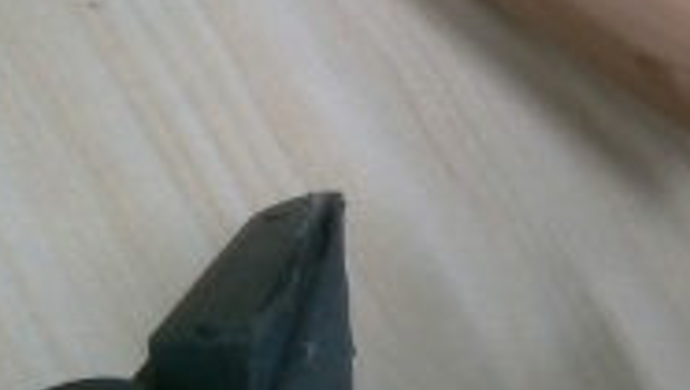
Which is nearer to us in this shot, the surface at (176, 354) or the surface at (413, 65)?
surface at (176, 354)

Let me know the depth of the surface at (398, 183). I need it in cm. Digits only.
13.5

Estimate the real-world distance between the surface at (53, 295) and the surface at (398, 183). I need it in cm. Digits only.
5.4

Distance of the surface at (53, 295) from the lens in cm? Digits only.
12.6

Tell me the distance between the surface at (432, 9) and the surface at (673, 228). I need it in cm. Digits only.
5.8

